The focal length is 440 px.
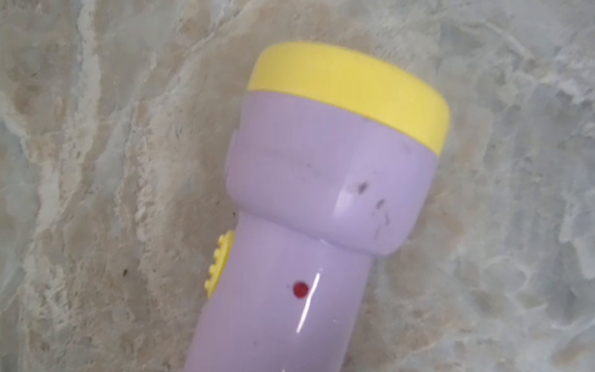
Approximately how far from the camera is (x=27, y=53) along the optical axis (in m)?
0.14

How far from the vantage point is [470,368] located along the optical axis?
0.12m

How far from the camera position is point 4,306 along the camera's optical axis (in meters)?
0.13

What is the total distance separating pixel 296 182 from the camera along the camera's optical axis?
90mm

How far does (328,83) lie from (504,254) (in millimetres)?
67

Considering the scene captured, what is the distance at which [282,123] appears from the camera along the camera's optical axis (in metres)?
0.09

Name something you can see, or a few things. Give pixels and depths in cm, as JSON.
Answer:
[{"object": "purple flashlight", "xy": [276, 338], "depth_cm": 8.9}]

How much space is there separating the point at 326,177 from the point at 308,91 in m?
0.02

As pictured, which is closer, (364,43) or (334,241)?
(334,241)

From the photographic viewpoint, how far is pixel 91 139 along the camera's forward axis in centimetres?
13.3

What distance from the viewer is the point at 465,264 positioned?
119 millimetres

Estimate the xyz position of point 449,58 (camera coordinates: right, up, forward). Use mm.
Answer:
(40, 31, 125)

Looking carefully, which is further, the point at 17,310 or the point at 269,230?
the point at 17,310

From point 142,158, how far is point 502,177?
101 mm

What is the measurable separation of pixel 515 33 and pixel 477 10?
11 millimetres

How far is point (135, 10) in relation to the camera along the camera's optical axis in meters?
0.14

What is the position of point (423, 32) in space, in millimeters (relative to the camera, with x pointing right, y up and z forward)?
(33, 38, 127)
